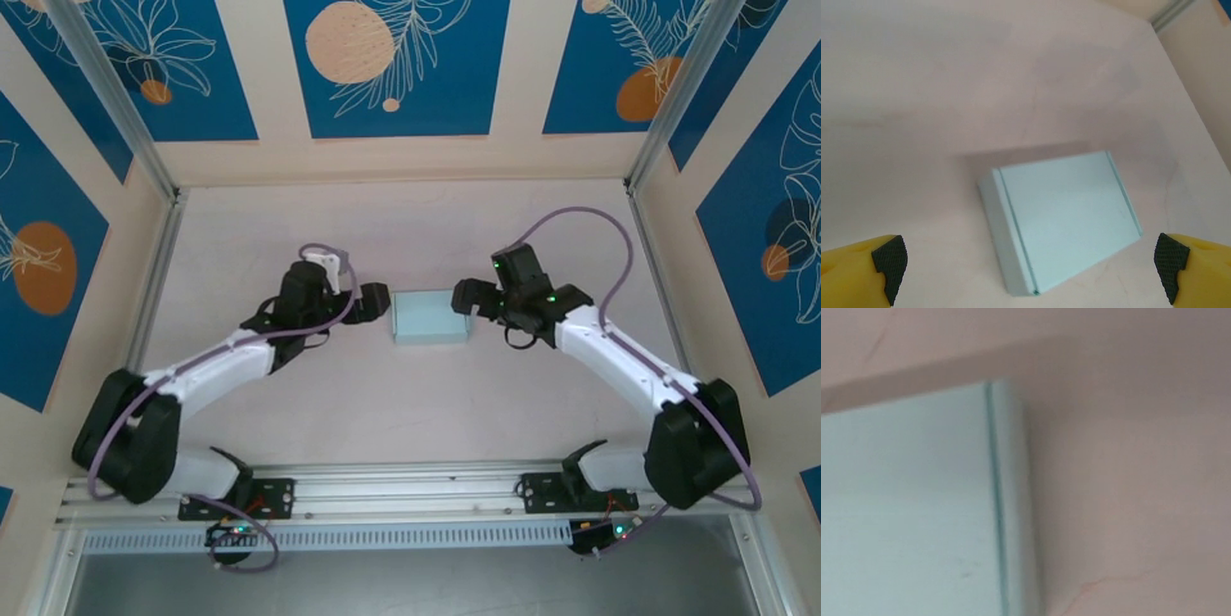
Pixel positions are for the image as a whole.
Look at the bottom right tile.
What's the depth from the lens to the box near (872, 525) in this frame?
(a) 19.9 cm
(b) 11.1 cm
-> a
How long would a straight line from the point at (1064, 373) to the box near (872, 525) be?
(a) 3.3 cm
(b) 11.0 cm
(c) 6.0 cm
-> b
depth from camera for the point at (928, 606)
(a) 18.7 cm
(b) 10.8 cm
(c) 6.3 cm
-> a
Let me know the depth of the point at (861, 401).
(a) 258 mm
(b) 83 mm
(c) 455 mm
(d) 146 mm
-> a
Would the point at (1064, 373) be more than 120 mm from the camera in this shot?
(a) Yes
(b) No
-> a
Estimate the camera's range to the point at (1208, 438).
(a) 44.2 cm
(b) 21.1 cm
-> b
